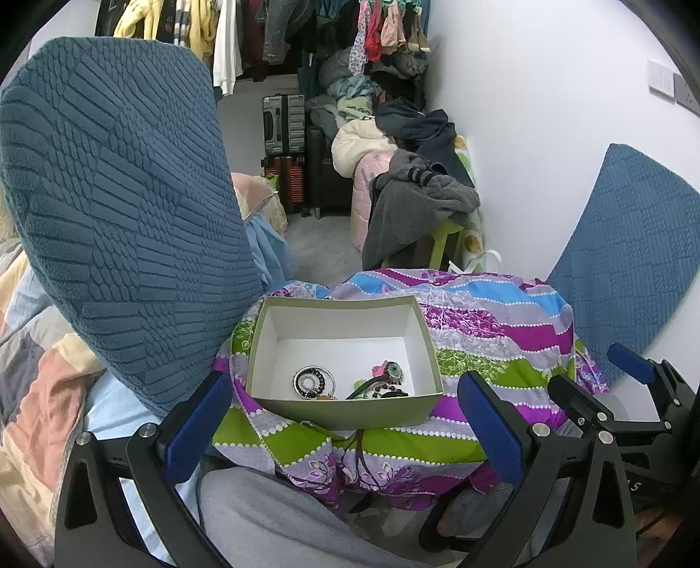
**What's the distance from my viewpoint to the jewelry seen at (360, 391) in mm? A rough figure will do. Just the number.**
402

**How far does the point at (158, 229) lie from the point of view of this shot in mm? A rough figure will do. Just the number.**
215

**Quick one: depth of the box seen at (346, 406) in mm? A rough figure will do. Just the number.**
301

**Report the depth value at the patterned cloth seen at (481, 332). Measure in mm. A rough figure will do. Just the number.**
513

